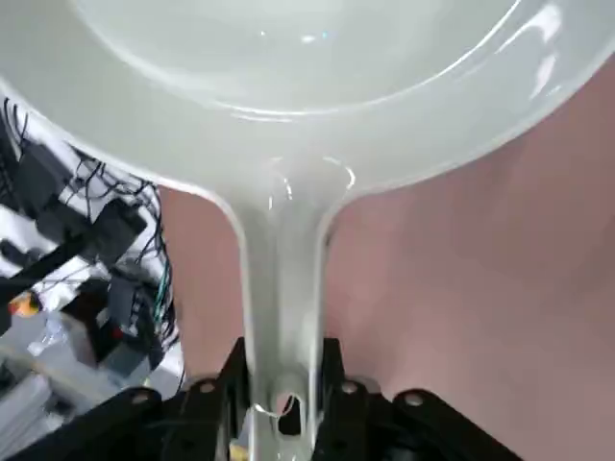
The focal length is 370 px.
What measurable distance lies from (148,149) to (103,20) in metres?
0.062

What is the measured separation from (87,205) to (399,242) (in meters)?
0.641

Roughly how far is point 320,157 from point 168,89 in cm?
7.0

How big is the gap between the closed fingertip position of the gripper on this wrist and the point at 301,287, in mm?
40

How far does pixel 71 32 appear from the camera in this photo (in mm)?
135

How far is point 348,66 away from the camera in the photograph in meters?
0.149

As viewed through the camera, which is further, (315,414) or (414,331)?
(414,331)

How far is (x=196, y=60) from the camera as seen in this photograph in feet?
0.496

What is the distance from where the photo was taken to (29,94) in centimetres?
11.2

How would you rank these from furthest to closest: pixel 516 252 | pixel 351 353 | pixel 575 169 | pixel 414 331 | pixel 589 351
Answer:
pixel 351 353 → pixel 414 331 → pixel 589 351 → pixel 516 252 → pixel 575 169

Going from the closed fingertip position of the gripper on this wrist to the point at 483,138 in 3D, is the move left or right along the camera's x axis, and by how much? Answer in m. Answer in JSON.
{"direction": "right", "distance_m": 0.060}

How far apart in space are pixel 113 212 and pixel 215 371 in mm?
490

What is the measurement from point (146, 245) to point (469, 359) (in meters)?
0.653

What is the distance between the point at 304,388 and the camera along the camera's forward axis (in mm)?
140

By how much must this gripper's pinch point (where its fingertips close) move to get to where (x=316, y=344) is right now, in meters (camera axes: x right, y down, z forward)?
(0.011, -0.012, -0.022)

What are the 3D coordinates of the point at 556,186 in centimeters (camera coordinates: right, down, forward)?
(27.6, -5.5, 41.2)

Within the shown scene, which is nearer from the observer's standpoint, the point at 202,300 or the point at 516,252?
the point at 516,252

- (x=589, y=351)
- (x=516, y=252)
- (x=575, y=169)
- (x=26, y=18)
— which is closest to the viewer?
(x=26, y=18)

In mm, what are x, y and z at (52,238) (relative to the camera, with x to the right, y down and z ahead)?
(-573, 6, 825)

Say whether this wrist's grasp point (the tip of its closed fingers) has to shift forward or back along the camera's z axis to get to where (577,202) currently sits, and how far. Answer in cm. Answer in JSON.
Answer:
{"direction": "forward", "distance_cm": 25.7}

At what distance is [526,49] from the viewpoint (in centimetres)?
12.2

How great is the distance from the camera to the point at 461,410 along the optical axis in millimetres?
688

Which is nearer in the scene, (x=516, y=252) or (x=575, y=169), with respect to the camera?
(x=575, y=169)

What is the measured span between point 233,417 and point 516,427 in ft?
2.382

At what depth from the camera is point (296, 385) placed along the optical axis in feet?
0.460

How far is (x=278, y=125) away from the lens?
0.505ft

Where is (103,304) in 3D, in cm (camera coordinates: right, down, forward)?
(-49.2, 16.5, 88.5)
